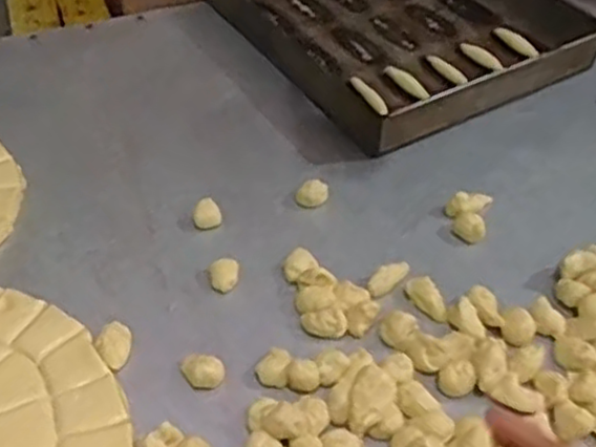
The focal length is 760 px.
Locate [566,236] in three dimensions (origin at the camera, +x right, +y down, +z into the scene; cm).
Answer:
(27.5, 1.3, 79.1)

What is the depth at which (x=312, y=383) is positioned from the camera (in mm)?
627

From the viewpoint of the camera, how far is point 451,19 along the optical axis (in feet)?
3.466

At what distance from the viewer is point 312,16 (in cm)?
105.3

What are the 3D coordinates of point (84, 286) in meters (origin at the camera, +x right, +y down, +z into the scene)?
(-0.197, 0.059, 0.699)

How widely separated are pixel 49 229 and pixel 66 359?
0.171 metres

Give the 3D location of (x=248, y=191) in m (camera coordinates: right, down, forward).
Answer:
(-0.052, -0.033, 0.797)

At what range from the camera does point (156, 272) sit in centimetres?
71.7

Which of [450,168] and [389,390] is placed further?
[450,168]

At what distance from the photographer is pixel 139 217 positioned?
778 mm

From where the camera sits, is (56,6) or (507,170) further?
(56,6)

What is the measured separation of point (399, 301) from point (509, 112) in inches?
12.23

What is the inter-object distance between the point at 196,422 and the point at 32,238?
0.269m

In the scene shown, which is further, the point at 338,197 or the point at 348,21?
the point at 348,21

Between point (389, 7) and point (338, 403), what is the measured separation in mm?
644

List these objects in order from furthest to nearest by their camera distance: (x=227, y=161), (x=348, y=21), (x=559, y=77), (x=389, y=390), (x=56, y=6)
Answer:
(x=56, y=6) > (x=348, y=21) > (x=559, y=77) > (x=227, y=161) > (x=389, y=390)

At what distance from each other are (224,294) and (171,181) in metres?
0.185

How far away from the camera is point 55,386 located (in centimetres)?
61.7

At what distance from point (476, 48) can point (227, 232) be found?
0.447 metres

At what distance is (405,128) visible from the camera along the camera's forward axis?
0.844m

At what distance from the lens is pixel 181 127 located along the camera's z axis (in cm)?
89.3

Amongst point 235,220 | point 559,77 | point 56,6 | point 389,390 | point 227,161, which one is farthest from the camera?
point 56,6

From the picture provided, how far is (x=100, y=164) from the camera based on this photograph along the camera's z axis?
0.841 meters
